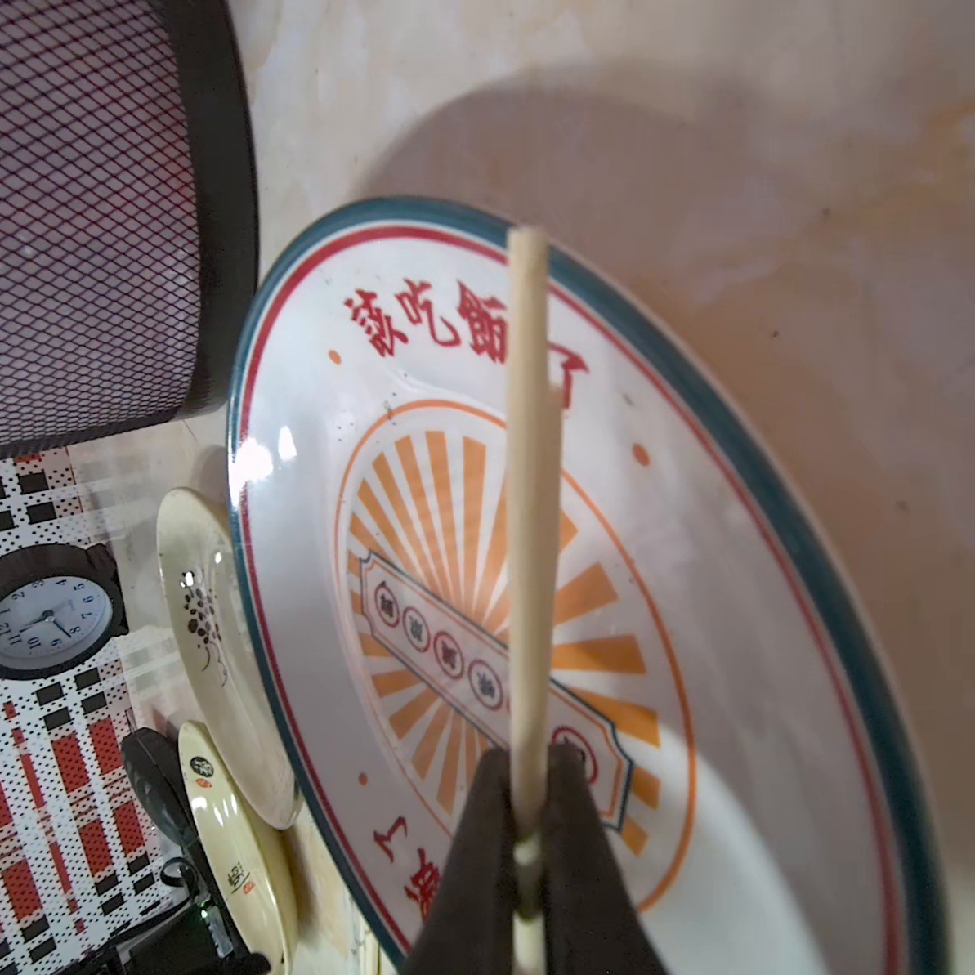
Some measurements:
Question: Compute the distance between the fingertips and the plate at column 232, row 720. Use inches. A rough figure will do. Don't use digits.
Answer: eleven inches

